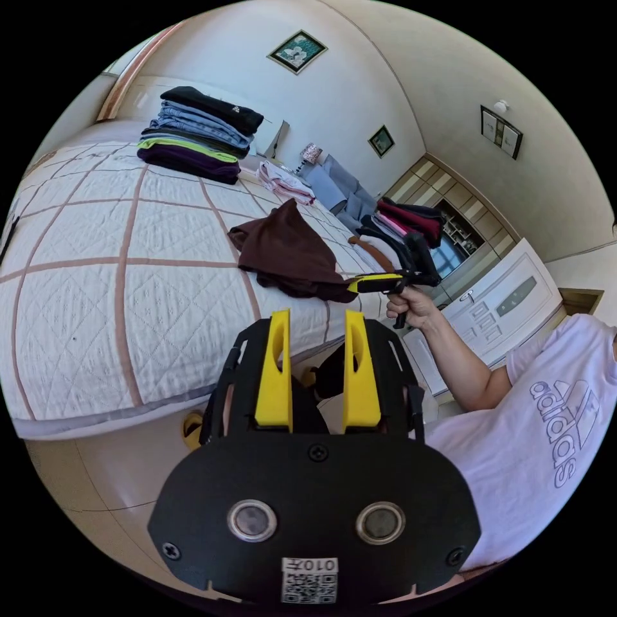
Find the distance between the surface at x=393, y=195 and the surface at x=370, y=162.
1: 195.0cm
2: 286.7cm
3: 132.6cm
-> 3
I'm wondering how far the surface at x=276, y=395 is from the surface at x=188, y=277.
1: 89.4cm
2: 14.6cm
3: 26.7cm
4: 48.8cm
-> 3
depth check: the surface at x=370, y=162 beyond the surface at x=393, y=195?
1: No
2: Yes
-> 1
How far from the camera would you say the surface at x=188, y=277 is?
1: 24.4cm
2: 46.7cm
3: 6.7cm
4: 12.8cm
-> 1
